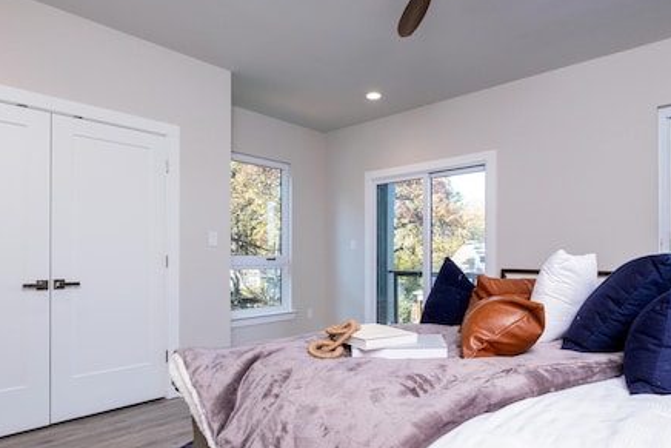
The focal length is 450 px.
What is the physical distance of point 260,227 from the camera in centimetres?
487

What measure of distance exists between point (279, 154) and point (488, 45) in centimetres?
246

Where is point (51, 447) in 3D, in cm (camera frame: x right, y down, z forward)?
(-160, 126, 245)

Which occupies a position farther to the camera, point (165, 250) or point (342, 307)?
point (342, 307)

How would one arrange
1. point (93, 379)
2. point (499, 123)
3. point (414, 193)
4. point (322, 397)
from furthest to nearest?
point (414, 193), point (499, 123), point (93, 379), point (322, 397)

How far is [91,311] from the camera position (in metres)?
2.98

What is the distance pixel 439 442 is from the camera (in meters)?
0.91

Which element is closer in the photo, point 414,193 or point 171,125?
point 171,125

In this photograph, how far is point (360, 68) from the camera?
3.70 meters

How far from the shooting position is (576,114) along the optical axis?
11.7ft

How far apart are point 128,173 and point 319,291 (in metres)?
2.75

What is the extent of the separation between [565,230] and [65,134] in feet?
12.0

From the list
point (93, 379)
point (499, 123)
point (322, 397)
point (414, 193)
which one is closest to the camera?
point (322, 397)

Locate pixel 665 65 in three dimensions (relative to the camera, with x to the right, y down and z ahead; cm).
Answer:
(228, -108, 317)

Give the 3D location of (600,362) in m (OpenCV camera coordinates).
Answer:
(0.86, 0.45, 1.40)

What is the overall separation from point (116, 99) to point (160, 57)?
486 mm

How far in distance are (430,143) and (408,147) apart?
27cm

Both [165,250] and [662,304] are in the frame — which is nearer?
[662,304]

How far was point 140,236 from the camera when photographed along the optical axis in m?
3.25

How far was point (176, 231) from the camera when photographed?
3414 mm

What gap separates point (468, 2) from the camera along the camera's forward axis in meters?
2.76

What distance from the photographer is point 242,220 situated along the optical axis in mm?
4692

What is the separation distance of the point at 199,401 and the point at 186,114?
9.00 feet
